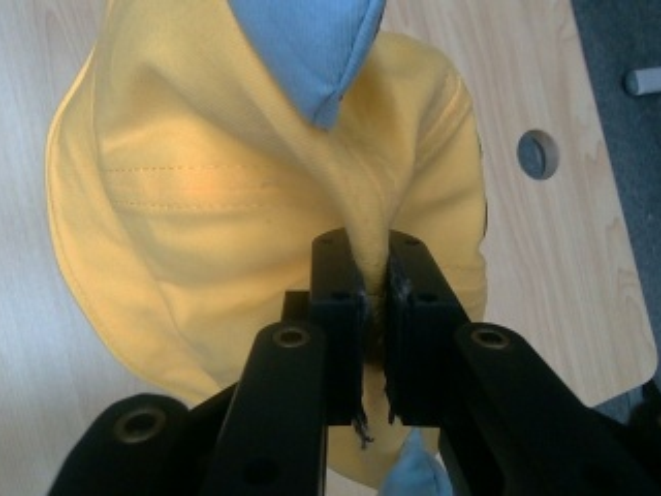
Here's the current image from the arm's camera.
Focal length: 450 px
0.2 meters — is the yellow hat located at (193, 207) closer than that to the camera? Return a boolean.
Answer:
True
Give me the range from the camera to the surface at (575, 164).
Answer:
0.452 meters.
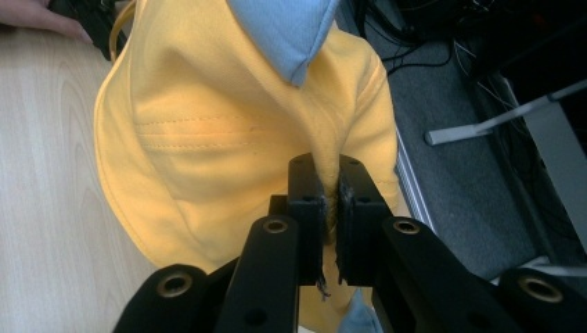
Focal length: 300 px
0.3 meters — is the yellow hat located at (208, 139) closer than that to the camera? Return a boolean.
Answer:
True
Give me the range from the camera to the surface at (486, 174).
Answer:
1.580 meters.
